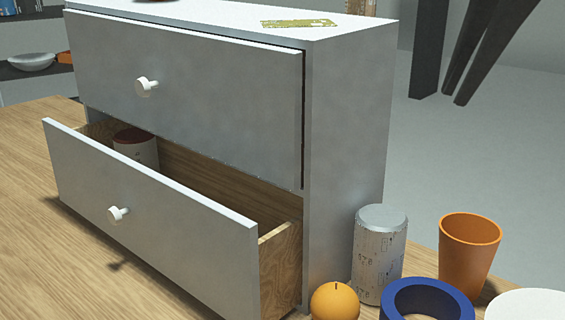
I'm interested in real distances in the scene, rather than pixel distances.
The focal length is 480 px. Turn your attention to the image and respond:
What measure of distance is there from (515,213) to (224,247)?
200.0cm

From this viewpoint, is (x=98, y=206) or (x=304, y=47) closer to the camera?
(x=304, y=47)

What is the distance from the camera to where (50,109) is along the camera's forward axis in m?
1.37

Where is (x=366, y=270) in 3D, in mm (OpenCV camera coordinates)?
(107, 140, 609)

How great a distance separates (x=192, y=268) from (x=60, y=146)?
1.134 ft

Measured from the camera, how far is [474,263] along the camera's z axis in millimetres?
600

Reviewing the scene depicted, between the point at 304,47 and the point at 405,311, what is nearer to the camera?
the point at 304,47

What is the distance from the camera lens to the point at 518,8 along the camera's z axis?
21.2 cm

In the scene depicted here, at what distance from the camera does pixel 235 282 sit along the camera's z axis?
55.1 cm

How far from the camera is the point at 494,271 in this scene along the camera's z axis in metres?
1.81

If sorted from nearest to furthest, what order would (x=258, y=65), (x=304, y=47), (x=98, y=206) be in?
(x=304, y=47) → (x=258, y=65) → (x=98, y=206)

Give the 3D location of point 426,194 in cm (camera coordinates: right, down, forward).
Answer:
(71.1, 16.9, 235.6)

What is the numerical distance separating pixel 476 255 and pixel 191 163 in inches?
19.17

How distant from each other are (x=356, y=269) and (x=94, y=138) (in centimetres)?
54.0

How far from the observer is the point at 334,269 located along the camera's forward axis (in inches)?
24.93

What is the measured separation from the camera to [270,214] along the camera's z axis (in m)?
0.74

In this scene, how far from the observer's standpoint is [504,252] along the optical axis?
1919mm

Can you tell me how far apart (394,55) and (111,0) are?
486mm

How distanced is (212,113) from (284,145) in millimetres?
120

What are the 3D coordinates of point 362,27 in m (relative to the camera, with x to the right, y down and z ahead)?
(0.089, -0.148, 0.535)

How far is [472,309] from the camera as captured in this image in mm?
556

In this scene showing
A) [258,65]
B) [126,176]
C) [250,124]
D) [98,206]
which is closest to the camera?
[258,65]
